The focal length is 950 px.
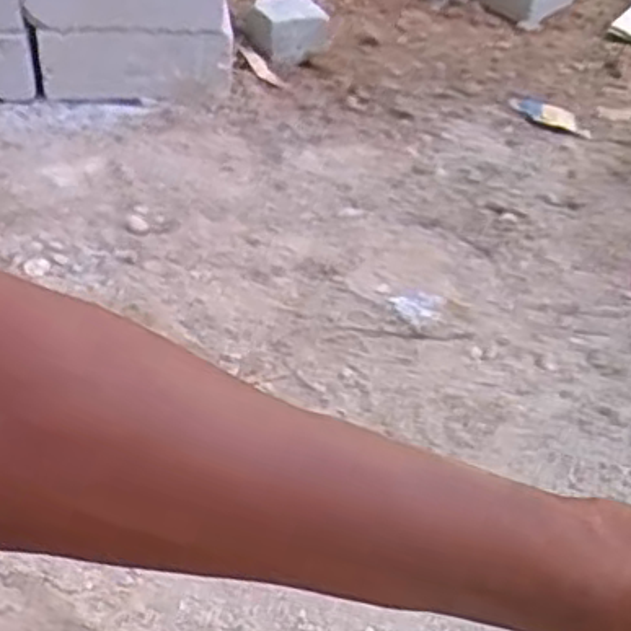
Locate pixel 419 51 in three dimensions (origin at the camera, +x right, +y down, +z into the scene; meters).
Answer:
(0.119, -0.300, 1.133)

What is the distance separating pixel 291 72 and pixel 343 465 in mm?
835

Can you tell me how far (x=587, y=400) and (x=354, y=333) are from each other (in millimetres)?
185

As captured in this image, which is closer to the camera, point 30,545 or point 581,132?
point 30,545

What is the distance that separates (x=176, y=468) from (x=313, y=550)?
0.159ft

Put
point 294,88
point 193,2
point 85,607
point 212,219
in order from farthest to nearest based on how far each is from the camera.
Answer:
point 294,88, point 193,2, point 212,219, point 85,607

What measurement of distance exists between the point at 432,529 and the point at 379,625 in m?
0.302

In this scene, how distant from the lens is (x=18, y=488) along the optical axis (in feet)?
0.905

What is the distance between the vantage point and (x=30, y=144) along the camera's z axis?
934 mm

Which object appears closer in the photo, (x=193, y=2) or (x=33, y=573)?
(x=33, y=573)

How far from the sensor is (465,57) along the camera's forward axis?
1.115 meters

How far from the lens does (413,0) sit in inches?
47.76

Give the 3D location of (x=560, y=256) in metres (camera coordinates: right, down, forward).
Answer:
(0.212, -0.049, 0.838)

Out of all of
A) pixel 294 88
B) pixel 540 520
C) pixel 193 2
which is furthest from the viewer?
pixel 294 88

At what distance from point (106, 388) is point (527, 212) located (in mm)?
664

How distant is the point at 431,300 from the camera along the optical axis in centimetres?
77.8

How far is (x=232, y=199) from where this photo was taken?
2.879 feet

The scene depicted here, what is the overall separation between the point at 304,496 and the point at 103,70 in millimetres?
769

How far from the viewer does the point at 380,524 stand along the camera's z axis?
0.922 ft

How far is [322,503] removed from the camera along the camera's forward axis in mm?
282

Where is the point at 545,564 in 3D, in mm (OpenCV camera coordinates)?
(68, 73, 273)

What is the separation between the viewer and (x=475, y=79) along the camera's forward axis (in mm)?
1080

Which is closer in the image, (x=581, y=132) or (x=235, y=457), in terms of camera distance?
(x=235, y=457)
